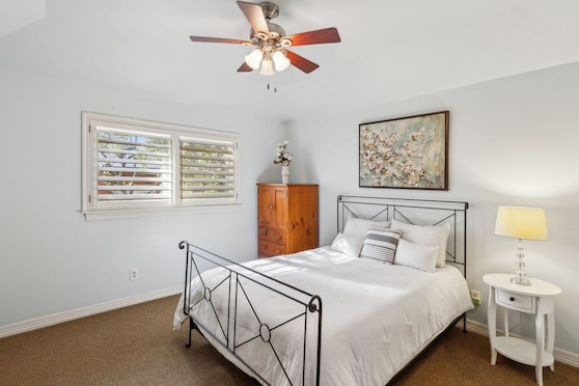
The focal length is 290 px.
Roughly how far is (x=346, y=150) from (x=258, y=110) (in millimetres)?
1416

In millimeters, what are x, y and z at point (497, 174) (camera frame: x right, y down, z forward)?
(1984, -172, 2746)

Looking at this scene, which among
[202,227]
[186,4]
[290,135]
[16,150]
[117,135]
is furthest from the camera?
[290,135]

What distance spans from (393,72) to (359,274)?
2.11 meters

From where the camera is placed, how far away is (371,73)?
3.19 meters

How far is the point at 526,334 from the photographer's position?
8.49ft

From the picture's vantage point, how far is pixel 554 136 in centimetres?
243

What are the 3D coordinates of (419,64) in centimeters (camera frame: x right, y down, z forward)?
(128, -126, 286)

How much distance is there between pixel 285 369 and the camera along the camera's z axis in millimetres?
1616

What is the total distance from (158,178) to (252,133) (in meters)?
1.59

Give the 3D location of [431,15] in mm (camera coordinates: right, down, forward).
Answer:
(1067, -1337, 2183)

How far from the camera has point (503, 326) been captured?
270cm

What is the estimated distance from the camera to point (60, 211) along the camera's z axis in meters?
3.05

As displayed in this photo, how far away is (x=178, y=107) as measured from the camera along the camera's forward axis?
381cm

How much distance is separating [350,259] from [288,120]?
2694mm

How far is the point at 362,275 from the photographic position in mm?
2562

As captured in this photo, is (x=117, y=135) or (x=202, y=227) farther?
(x=202, y=227)

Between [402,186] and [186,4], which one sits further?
[402,186]

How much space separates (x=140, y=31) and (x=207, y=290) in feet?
7.36

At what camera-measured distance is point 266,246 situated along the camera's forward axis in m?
4.46

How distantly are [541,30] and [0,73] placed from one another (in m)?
4.59

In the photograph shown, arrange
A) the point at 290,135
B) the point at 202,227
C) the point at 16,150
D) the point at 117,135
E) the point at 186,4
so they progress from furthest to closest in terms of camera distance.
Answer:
1. the point at 290,135
2. the point at 202,227
3. the point at 117,135
4. the point at 16,150
5. the point at 186,4

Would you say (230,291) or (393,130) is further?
(393,130)
